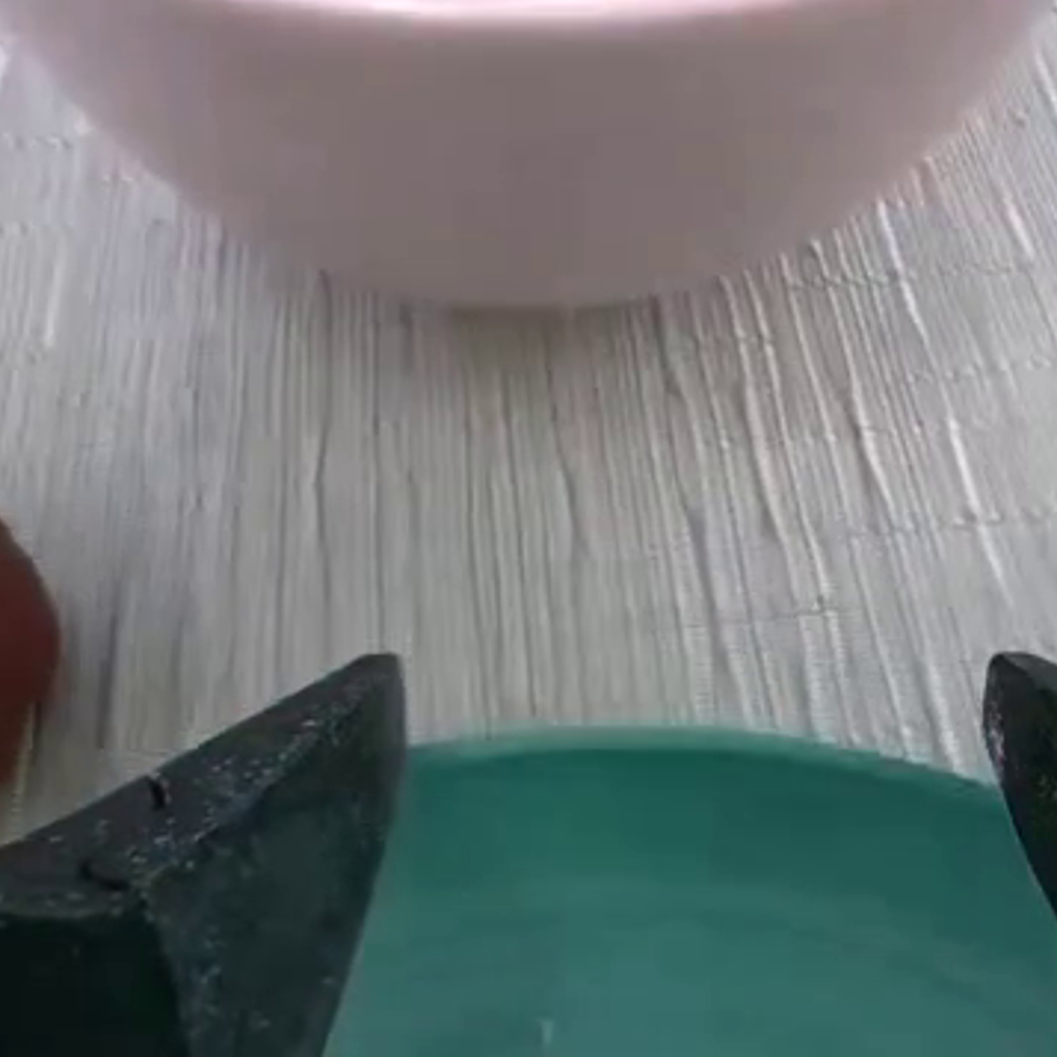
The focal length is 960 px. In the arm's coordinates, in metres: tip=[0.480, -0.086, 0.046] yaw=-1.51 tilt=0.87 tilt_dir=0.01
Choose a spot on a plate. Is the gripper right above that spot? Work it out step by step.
Plate: pixel (670, 892)
Where the gripper would land: (667, 781)
Error right in the picture ≈ 0.000 m
Error up in the picture ≈ -0.015 m
Picture right, in the arm's axes = (cos(yaw), sin(yaw)) = (cos(-1.51), sin(-1.51)) = (0.061, -0.998)
Picture up, in the arm's axes = (-sin(yaw), cos(yaw)) = (0.998, 0.061)
Move = error right × picture right + error up × picture up = 0.000 × (0.061, -0.998) + (-0.015) × (0.998, 0.061) = (-0.015, -0.001) m
Goal = tip + move = (0.480, -0.086) + (-0.015, -0.001) = (0.465, -0.087) m
Distance to move = √((-0.015)² + (-0.001)²) = 0.015 m
Lined up (within 0.02 m)? 0.015 < 0.02, so yes
